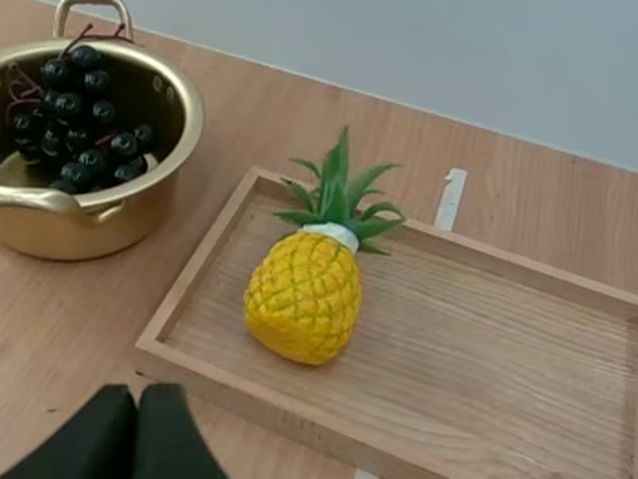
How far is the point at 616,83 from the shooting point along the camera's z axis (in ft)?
1.69

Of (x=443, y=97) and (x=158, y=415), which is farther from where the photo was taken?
(x=443, y=97)

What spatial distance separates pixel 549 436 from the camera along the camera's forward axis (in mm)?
383

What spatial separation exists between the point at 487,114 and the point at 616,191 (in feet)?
0.35

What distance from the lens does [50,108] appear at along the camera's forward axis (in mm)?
444

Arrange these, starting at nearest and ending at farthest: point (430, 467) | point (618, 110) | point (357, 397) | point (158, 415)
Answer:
point (158, 415), point (430, 467), point (357, 397), point (618, 110)

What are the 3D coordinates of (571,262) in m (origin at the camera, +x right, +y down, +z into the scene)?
(0.161, 0.014, 0.484)

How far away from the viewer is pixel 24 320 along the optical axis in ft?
1.27

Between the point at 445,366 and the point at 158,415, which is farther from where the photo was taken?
the point at 445,366

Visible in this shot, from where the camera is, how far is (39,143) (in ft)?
1.51

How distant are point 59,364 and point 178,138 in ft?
0.53

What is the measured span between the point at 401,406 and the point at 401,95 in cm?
28.0

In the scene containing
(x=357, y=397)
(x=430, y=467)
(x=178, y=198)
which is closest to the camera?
(x=430, y=467)

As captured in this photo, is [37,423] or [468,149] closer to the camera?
[37,423]

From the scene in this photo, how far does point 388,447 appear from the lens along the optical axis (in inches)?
13.73

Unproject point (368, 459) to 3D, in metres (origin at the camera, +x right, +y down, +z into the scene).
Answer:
(0.023, 0.108, 0.355)

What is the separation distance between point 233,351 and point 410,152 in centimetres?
22.8

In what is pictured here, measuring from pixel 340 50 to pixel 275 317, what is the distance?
28.4cm

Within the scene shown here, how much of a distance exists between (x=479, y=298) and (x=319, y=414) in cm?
13.6

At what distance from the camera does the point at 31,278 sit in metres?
0.41

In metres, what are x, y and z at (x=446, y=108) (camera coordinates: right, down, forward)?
(0.098, -0.102, 0.569)

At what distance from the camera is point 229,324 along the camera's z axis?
0.40 metres

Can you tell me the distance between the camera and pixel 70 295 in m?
0.41
